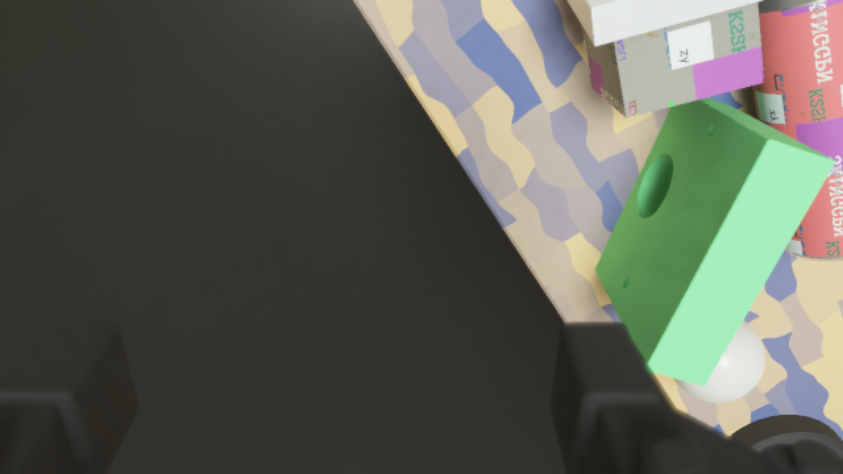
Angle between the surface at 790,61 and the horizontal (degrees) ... 43
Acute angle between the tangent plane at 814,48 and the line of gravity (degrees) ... 68
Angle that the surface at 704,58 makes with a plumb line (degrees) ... 90
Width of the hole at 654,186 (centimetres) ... 3
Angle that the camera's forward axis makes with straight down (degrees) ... 23
